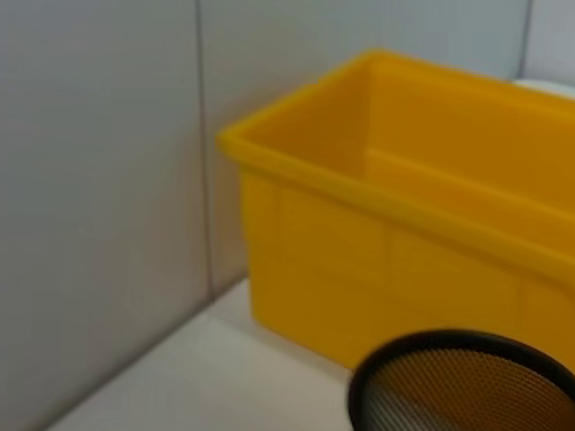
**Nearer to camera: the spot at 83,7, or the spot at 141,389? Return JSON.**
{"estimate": "spot at 83,7"}

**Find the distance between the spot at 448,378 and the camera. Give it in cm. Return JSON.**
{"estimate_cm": 38.4}

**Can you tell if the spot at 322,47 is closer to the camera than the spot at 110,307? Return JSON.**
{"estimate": false}

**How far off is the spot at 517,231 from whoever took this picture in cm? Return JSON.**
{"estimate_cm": 54.6}

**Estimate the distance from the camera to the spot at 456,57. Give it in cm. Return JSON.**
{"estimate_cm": 73.5}

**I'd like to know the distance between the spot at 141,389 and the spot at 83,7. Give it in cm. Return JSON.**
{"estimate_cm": 19.9}

